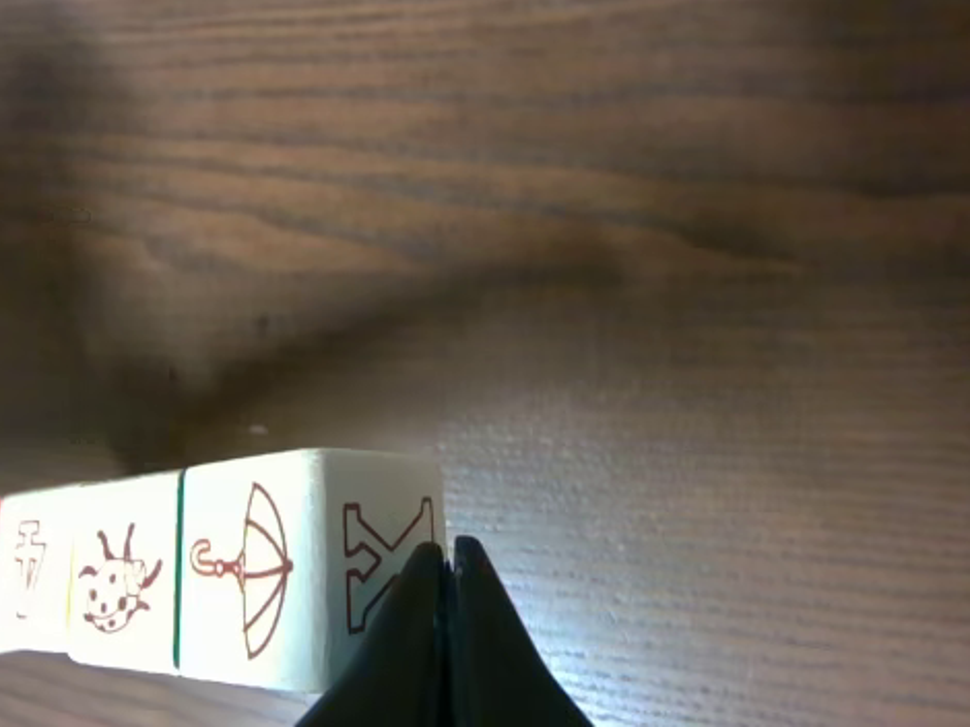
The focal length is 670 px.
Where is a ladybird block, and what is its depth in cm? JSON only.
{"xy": [124, 558], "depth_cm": 10.5}
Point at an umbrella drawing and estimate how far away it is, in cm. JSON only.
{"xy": [261, 564], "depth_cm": 8.9}
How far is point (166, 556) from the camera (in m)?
0.10
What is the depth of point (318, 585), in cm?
8.5
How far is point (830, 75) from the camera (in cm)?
18.1
